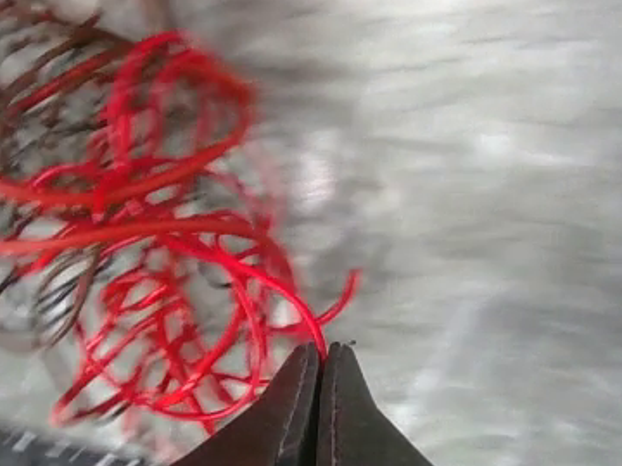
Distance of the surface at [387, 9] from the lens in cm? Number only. 18.0
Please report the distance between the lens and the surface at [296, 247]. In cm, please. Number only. 21.0
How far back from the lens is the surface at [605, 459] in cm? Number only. 19.6
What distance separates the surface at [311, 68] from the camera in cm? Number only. 19.2
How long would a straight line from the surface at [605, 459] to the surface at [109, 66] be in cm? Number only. 18.7
